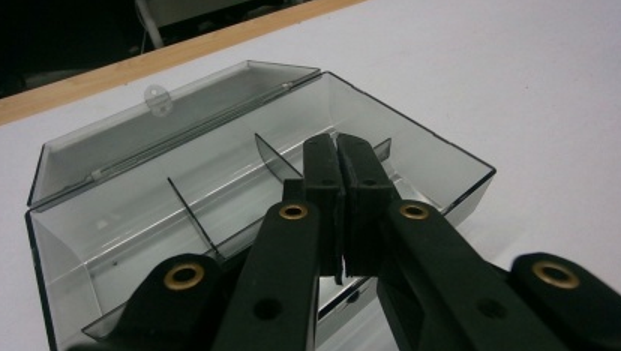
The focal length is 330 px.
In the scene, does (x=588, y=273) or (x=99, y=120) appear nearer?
(x=588, y=273)

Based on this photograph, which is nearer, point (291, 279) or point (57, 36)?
point (291, 279)

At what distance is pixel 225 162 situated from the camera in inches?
8.41

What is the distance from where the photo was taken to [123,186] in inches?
7.17

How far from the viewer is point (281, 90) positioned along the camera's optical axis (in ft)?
0.702

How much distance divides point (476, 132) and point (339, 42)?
18.3 centimetres

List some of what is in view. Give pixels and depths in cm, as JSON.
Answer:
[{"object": "dividers", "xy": [273, 159], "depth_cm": 20.6}]

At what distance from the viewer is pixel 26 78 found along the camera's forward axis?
4.898 feet

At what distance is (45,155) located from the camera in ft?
0.755

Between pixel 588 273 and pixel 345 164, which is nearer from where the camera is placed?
pixel 588 273

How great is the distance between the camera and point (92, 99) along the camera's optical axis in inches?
12.11

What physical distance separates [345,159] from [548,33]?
0.361 metres

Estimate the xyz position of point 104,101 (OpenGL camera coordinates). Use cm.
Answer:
(-19.4, 7.0, -30.4)

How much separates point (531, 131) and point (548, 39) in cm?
15.8

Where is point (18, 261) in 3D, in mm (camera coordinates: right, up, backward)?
(-171, -51, -189)

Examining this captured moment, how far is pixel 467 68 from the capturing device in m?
0.299

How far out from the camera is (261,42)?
1.199ft

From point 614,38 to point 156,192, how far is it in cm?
43.2
